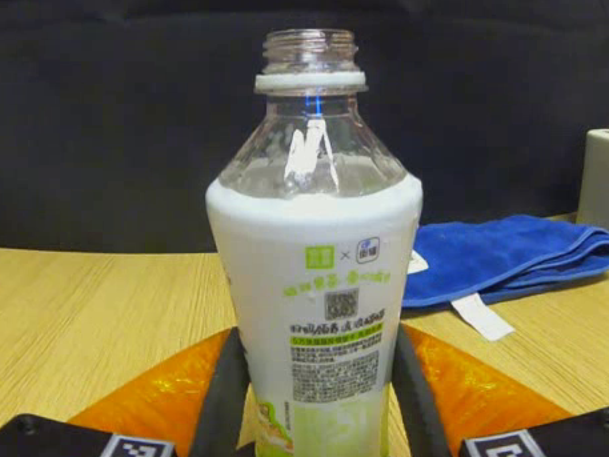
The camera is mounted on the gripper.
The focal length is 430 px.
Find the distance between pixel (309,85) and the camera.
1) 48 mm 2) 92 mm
2
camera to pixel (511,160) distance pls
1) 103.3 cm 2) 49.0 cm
2
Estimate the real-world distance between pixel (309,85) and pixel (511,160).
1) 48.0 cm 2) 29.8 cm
1
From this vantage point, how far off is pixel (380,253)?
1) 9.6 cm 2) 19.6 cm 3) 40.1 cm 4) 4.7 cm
1
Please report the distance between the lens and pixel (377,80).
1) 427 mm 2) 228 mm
1
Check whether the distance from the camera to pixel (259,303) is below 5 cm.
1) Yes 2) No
2
